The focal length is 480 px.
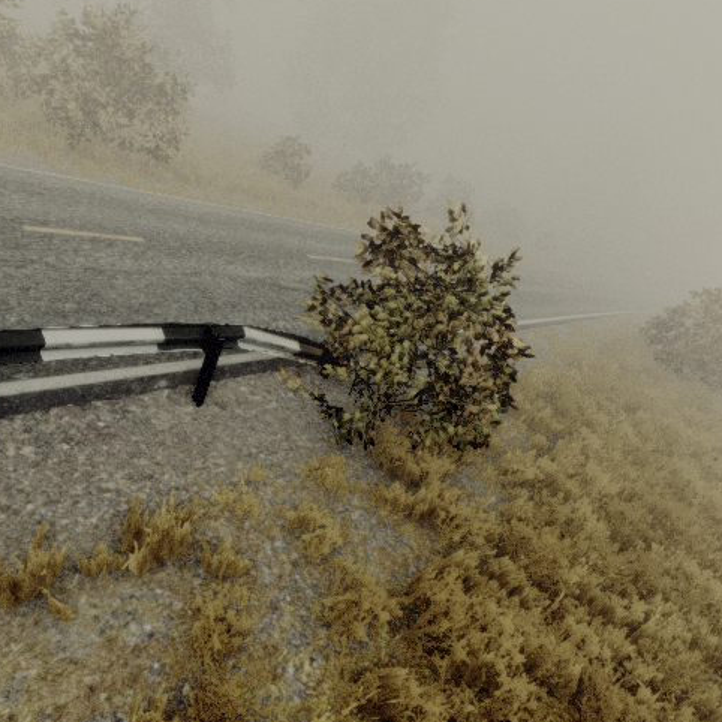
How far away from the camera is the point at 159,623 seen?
10.4 ft

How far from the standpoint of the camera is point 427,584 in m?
3.77

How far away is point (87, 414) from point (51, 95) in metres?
13.0

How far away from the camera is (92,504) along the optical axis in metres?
3.82

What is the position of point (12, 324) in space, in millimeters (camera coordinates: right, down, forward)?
(-3551, -359, 5192)

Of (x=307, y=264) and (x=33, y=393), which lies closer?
(x=33, y=393)

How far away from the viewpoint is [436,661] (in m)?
3.44

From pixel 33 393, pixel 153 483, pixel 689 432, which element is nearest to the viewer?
pixel 153 483

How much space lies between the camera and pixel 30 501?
367cm

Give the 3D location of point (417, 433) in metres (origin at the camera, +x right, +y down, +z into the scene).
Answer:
(0.74, 0.94, 6.08)

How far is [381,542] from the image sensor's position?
14.8 feet

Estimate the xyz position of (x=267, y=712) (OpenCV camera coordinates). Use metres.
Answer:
(-0.48, 1.83, 2.43)

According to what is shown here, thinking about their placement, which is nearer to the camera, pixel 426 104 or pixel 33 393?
pixel 33 393

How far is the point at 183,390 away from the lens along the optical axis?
554cm

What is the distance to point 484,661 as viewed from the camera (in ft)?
11.8

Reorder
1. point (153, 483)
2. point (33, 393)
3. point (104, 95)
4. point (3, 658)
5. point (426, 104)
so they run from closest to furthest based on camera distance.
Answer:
point (3, 658) < point (153, 483) < point (33, 393) < point (104, 95) < point (426, 104)

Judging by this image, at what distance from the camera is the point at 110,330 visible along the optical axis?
4534 mm

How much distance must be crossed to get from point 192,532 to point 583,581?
399 centimetres

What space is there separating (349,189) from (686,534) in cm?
2310

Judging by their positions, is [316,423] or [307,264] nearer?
[316,423]

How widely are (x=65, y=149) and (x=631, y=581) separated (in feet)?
50.4

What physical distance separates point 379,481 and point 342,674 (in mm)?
2249

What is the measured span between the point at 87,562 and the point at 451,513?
311 cm
